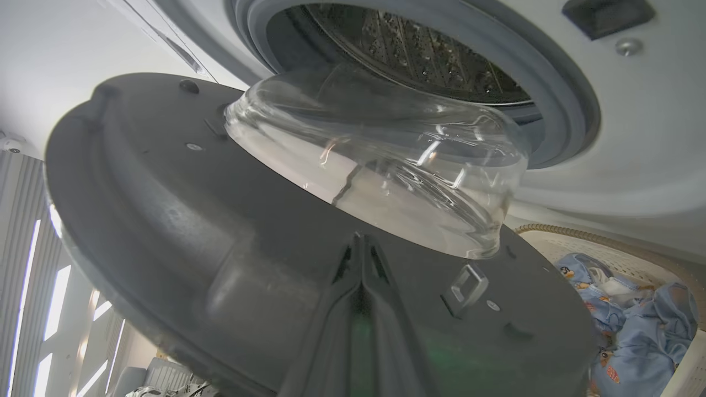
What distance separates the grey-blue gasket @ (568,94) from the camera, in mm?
140
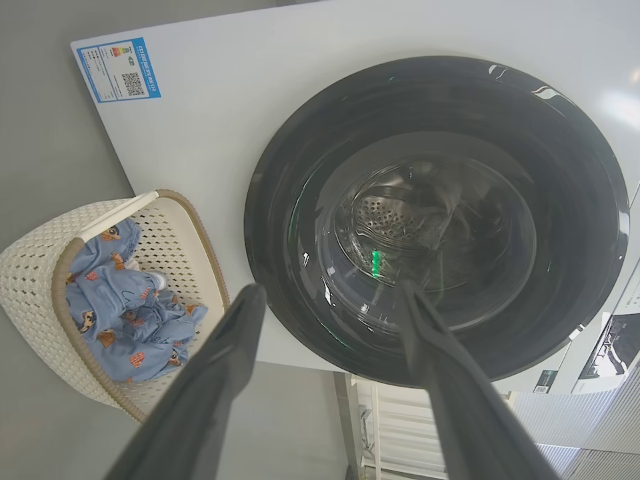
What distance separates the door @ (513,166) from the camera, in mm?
360
